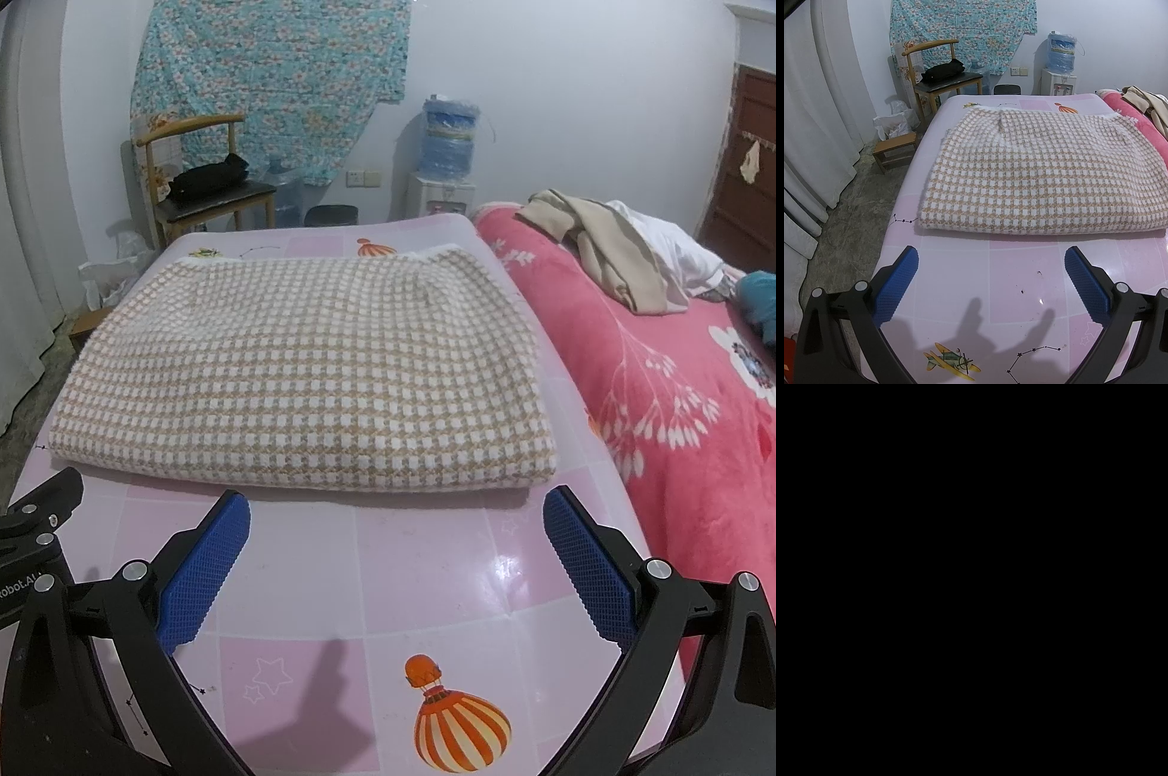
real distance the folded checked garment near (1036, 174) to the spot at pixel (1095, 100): 0.50m
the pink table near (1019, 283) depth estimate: 0.19m
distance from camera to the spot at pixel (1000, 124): 0.40m
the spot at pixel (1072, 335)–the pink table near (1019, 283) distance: 0.10m
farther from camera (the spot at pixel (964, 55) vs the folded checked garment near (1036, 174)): The spot at pixel (964, 55)
